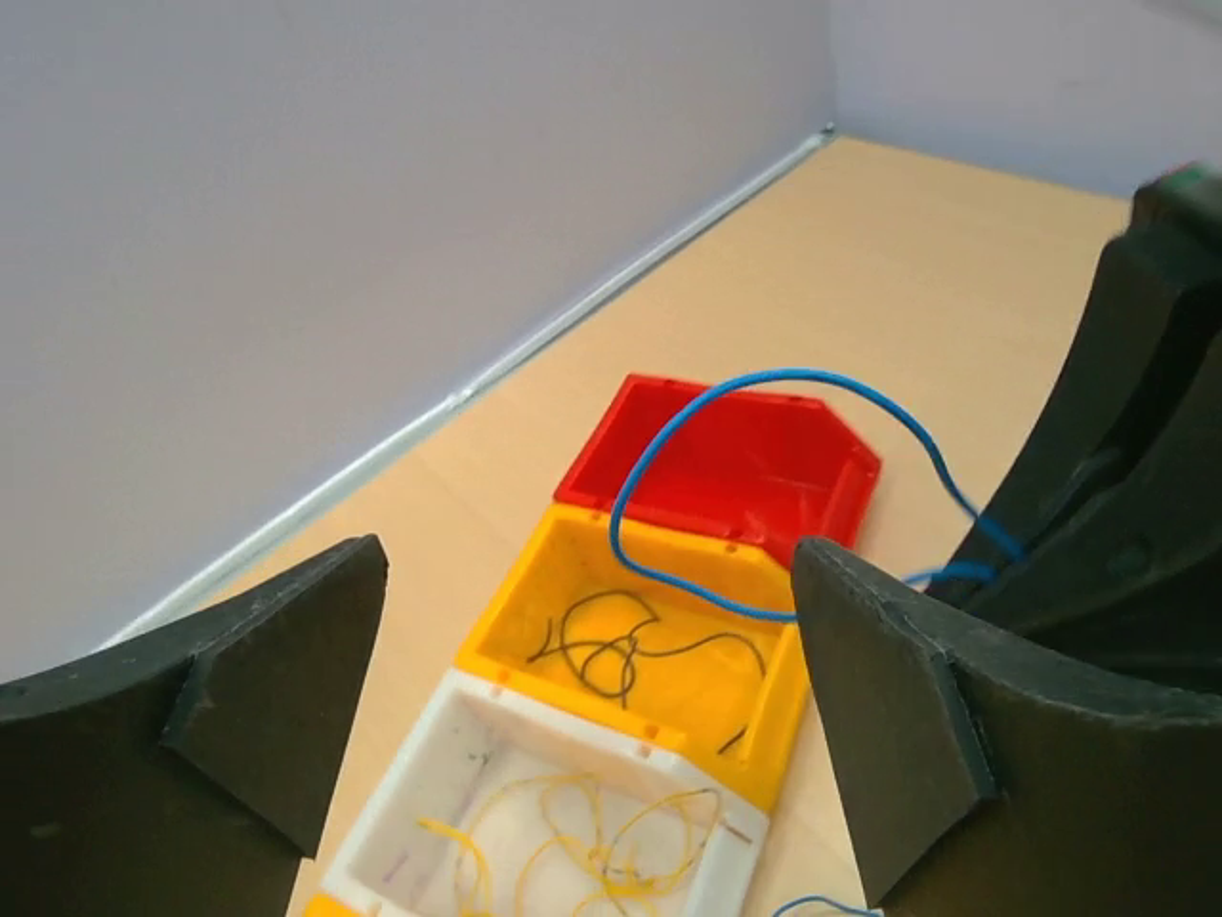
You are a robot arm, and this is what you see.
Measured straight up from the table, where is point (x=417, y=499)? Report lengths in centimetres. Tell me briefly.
It's 0.0 cm up.
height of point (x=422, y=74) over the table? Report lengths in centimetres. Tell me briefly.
It's 25.3 cm up.
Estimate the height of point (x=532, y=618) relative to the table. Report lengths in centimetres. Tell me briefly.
Its height is 4.6 cm.
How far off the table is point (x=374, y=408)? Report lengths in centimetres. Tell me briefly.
It's 3.3 cm up.
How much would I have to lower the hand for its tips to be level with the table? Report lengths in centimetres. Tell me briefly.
The tips are 30.7 cm up.
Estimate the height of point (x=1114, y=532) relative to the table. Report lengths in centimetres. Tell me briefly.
It's 29.7 cm up.
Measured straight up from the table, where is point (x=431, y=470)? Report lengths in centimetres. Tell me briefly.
It's 0.0 cm up.
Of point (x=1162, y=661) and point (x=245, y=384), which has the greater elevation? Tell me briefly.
It's point (x=1162, y=661).
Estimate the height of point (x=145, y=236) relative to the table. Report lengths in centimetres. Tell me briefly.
Its height is 24.7 cm.
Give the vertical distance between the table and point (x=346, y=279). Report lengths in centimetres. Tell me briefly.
Its height is 14.9 cm.
